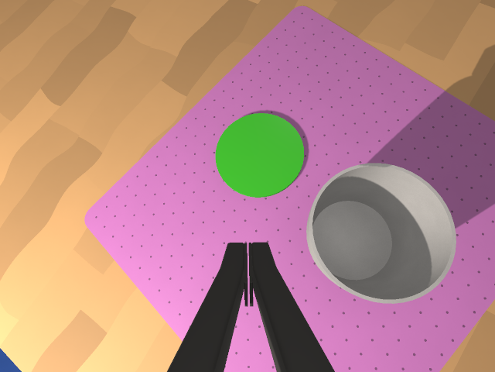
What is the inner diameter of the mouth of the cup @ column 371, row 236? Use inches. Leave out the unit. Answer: 3.2
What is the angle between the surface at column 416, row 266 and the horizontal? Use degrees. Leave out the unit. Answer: 86
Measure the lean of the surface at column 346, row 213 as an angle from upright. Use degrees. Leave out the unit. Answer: 90
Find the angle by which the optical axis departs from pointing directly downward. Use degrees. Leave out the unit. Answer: 17
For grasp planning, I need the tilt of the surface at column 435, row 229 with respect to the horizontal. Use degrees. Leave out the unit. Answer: 88
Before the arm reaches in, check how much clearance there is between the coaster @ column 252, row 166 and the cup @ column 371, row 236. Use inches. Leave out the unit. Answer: 1.4
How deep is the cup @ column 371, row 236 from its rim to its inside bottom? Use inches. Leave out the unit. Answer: 3.0
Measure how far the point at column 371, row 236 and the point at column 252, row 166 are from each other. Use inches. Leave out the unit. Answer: 4.9
